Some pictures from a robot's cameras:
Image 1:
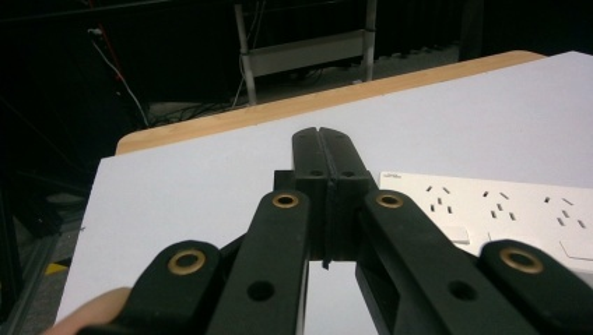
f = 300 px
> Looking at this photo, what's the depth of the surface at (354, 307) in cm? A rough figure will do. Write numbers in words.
twenty-one centimetres
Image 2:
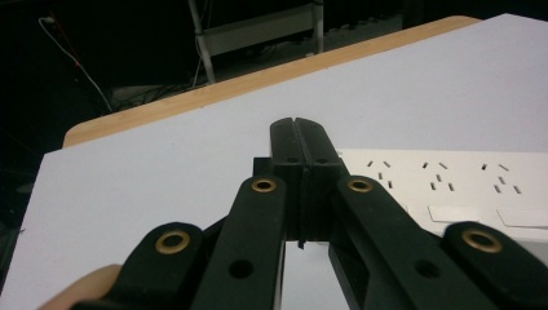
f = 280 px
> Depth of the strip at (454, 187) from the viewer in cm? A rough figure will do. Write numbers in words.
twenty-two centimetres
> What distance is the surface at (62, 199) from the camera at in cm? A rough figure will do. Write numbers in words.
twenty-nine centimetres
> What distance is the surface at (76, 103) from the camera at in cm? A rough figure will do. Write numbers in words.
one hundred thirty centimetres
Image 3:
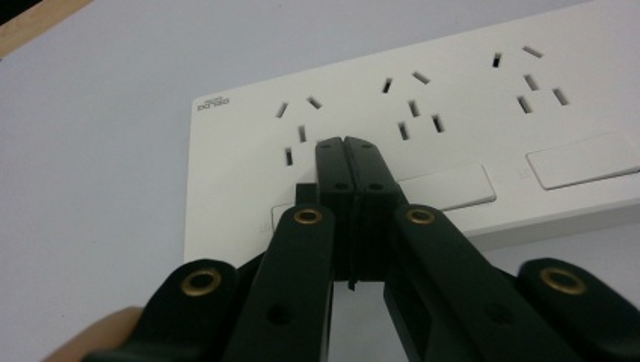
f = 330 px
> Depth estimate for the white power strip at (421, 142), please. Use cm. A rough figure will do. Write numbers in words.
twelve centimetres
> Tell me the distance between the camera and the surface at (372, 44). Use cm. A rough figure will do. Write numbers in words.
eighteen centimetres
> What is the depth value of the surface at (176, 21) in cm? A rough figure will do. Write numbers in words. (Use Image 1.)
one hundred eighty centimetres
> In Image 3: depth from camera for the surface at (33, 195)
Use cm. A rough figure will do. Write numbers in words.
eighteen centimetres
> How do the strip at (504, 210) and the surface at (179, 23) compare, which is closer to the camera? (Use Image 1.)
the strip at (504, 210)
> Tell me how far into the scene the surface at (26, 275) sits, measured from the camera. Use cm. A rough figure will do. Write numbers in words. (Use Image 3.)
sixteen centimetres
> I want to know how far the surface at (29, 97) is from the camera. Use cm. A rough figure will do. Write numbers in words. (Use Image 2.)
one hundred fifteen centimetres
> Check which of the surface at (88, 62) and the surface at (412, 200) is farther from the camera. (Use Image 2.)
the surface at (88, 62)
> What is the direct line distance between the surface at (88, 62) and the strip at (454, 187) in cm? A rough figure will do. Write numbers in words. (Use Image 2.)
two hundred twenty-one centimetres
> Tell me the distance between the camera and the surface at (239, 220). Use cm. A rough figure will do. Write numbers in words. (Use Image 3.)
twelve centimetres
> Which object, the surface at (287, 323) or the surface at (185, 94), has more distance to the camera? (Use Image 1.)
the surface at (185, 94)
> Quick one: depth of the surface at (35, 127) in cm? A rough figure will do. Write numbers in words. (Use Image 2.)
one hundred nineteen centimetres
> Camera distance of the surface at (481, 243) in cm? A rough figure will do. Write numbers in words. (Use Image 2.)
six centimetres
